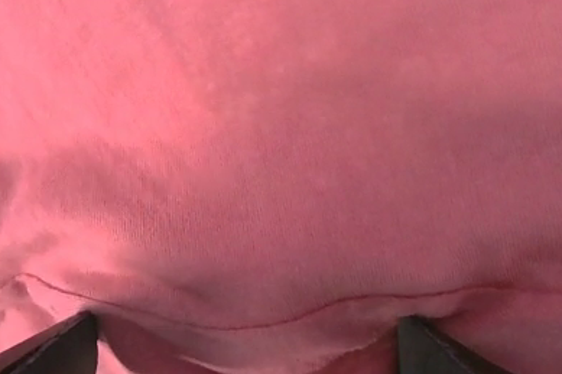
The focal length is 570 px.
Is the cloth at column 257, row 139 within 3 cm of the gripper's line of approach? no
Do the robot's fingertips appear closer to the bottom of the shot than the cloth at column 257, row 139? yes
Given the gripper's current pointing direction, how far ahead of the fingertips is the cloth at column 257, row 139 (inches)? 0.9 in
